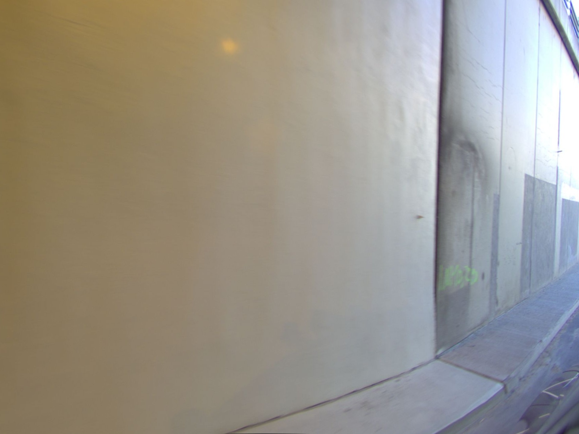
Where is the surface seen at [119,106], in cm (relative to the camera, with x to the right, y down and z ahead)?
(-93, -58, 189)

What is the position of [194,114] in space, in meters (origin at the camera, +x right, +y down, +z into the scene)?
(-0.57, -0.59, 2.11)

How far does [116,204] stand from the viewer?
1.91 metres

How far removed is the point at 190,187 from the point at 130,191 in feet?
1.09

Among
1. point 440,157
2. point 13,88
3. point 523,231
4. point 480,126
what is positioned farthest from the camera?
point 523,231

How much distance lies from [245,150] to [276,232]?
1.85ft

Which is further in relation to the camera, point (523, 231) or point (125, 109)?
point (523, 231)

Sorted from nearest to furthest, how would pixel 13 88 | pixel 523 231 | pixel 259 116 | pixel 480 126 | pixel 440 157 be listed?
pixel 13 88
pixel 259 116
pixel 440 157
pixel 480 126
pixel 523 231

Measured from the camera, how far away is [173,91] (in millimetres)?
2023

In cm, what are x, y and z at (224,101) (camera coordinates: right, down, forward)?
(-40, -68, 217)

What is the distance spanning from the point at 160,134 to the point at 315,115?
3.64ft

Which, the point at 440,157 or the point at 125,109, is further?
the point at 440,157

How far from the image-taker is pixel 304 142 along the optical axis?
8.39 ft

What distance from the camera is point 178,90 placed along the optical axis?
2.00 m

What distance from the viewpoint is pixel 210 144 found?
2.16 meters

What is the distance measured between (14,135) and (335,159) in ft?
6.56

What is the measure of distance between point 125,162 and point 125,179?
0.09m

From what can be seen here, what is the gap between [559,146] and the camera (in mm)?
7725

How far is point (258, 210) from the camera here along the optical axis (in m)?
2.36

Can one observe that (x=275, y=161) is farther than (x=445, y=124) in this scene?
No

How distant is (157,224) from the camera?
6.62 feet

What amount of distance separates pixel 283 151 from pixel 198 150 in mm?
599

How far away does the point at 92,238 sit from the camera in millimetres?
1850
